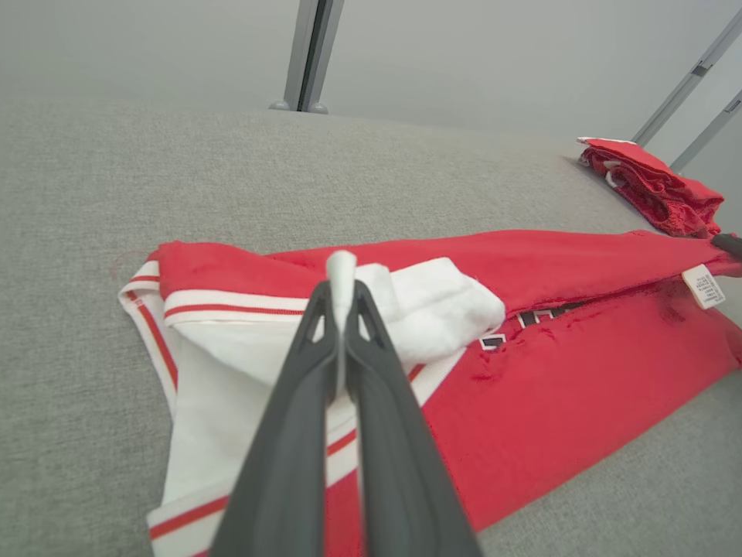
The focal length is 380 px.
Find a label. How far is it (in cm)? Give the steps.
Position in the image: (696, 277)
Endpoints: (692, 268), (715, 305)
Size in the image = √((715 - 692)² + (305 - 268)²) = 44 px
Actual size ≈ 3.2 cm
Depth = focal length · actual size / size in the image = 380 · 3.2 / 44 = 27.6 cm
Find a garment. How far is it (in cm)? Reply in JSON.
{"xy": [672, 199], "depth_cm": 41.6}
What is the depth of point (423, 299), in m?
0.165
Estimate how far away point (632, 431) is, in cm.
21.0
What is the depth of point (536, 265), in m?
0.252
